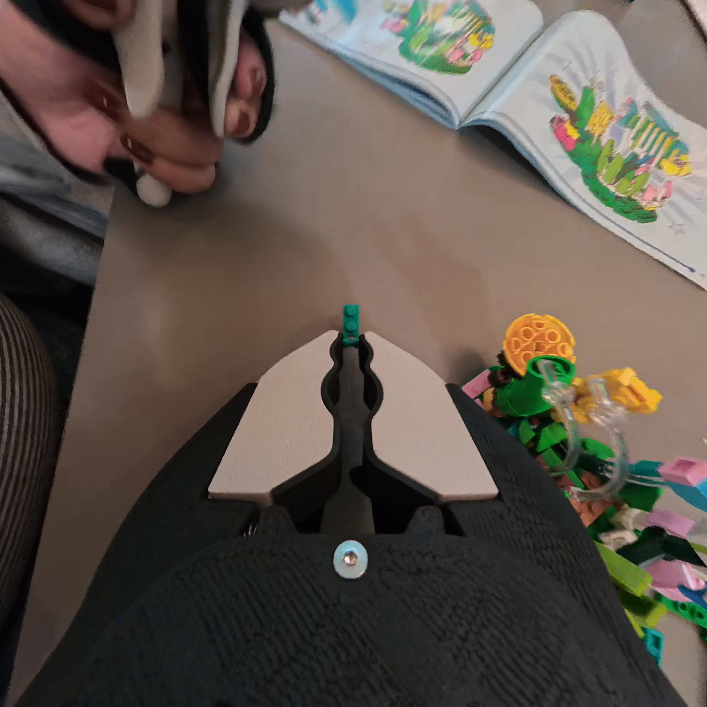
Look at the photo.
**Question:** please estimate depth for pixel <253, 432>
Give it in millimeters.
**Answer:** 78 millimeters

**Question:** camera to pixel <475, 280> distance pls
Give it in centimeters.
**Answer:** 17.6 centimeters

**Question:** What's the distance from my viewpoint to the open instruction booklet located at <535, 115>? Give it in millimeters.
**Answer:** 186 millimeters

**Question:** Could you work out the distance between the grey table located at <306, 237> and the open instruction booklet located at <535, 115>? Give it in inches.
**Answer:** 6.5 inches

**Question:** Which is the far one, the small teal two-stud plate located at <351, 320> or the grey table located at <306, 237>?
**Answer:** the grey table

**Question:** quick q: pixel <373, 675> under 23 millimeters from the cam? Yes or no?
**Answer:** no

